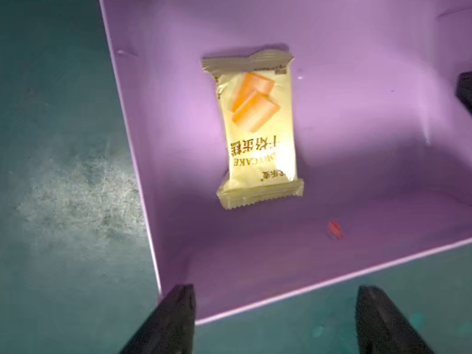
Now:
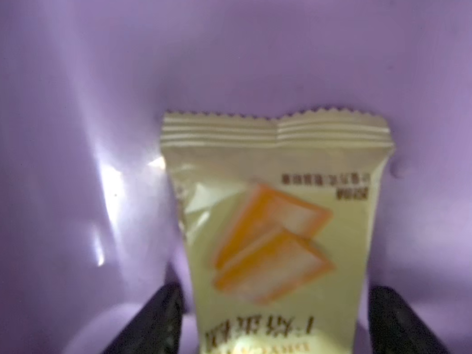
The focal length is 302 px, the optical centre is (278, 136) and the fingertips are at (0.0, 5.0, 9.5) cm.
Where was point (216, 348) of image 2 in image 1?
[235, 157]
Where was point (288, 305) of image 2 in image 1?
[264, 130]
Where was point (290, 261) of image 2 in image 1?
[262, 106]
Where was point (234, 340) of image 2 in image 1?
[243, 154]
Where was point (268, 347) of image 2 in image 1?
[258, 158]
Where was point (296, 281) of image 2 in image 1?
[266, 116]
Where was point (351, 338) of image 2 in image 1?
[293, 157]
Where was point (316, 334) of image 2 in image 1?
[278, 146]
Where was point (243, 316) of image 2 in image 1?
[245, 139]
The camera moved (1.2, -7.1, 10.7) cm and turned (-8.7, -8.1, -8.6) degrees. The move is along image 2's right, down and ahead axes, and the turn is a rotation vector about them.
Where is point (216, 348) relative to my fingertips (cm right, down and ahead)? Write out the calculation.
In image 1: (235, 157)
Lens distortion: small
Without the rotation = (235, 157) rotated by (8.7, 8.1, 8.6) degrees = (279, 108)
Shift in y = 108 - 348 = -240 px
Pixels from centre = 108 - 136 = -28 px
Depth = (focal length · move down - pixels from centre · move ahead) / shift = (302 · (-7.1) - (-28) · 10.7) / (-240) = (-2144.2 - (-299.6)) / (-240) = -1844.6 / (-240) = 7.7 cm
Right of the camera ≈ -1.6 cm
Down from the camera ≈ 5.0 cm
Offset = (right, down, depth) - fingertips = (-1.6, 5.0, 7.7) - (0.0, 5.0, 9.5) = (-1.6, 0.0, -1.8) cm
Between the fingers? yes
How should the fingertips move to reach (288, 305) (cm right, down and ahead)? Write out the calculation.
In image 1: (264, 130)
Lens distortion: small
Without the rotation = (264, 130) rotated by (8.7, 8.1, 8.6) degrees = (311, 85)
Shift in y = 85 - 305 = -220 px
Pixels from centre = 85 - 136 = -51 px
Depth = (focal length · move down - pixels from centre · move ahead) / shift = (302 · (-7.1) - (-51) · 10.7) / (-220) = (-2144.2 - (-545.7)) / (-220) = -1598.5 / (-220) = 7.3 cm
Right of the camera ≈ 0.3 cm
Down from the camera ≈ 3.8 cm
Offset = (right, down, depth) - fingertips = (0.3, 3.8, 7.3) - (0.0, 5.0, 9.5) = (0.3, -1.2, -2.2) cm
Between the fingers? no
